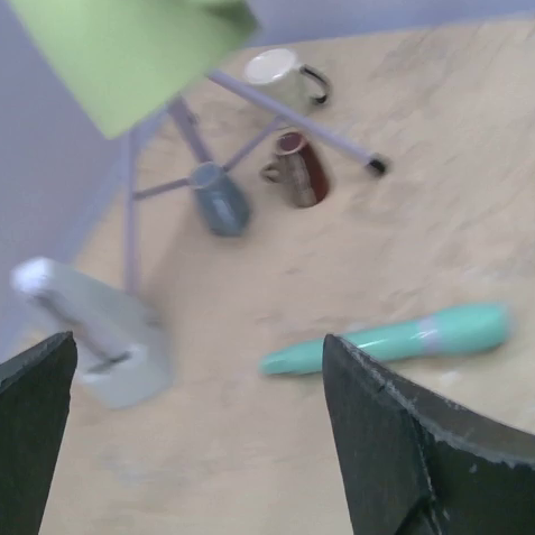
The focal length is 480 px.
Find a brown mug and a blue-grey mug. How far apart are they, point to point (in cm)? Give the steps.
Brown mug: at (295, 169), depth: about 58.6 cm
Blue-grey mug: at (222, 204), depth: about 60.7 cm
Gap across the image: about 9.7 cm
Depth gap = 60.7 - 58.6 = 2.1 cm
Total distance = sqrt(gap across the image^2 + depth gap^2) = sqrt(9.7^2 + 2.1^2) = 9.9 cm
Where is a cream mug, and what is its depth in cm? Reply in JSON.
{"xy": [275, 72], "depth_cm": 69.1}
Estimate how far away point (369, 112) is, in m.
0.694
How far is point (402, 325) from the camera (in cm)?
46.3
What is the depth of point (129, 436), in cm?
54.3
